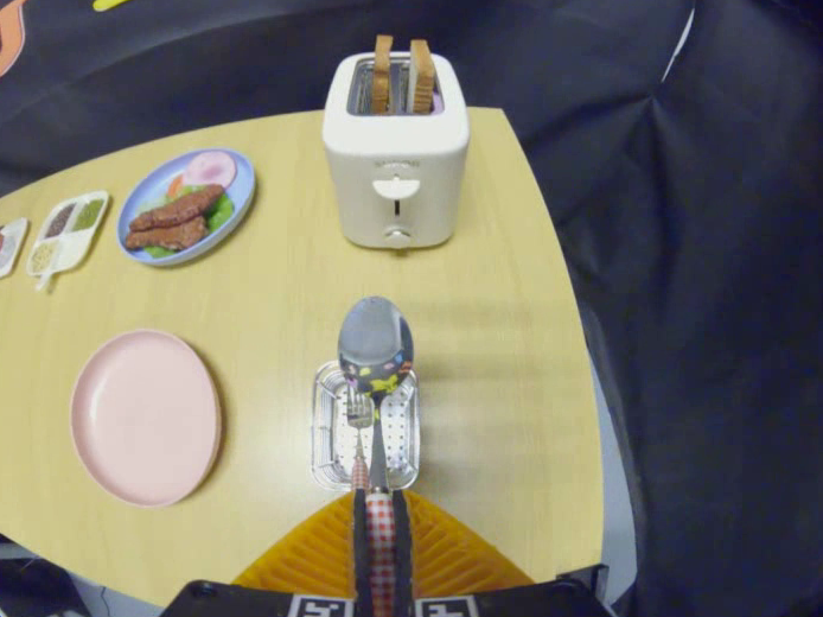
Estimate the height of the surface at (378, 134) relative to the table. 17.0 cm
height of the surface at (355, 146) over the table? 16.5 cm
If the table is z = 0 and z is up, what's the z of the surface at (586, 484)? 0.0 cm
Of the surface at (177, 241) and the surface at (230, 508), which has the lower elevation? the surface at (230, 508)
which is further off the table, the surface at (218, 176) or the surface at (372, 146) the surface at (372, 146)
